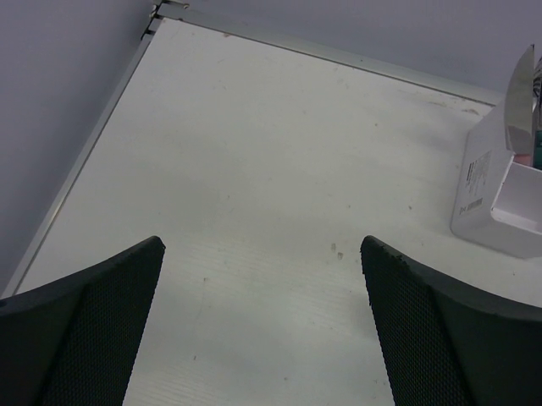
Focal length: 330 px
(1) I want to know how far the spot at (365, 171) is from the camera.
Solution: 38 centimetres.
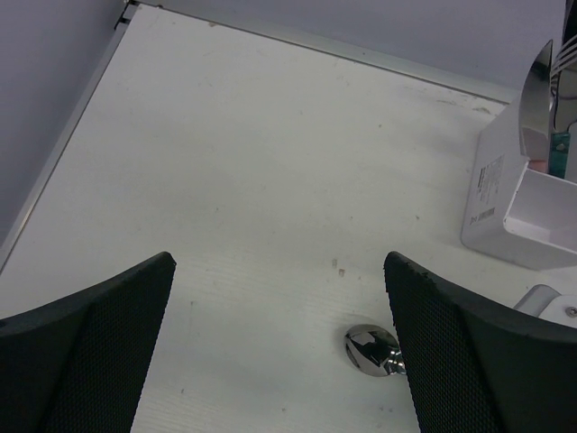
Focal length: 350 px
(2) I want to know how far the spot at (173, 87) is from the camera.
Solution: 39 centimetres.
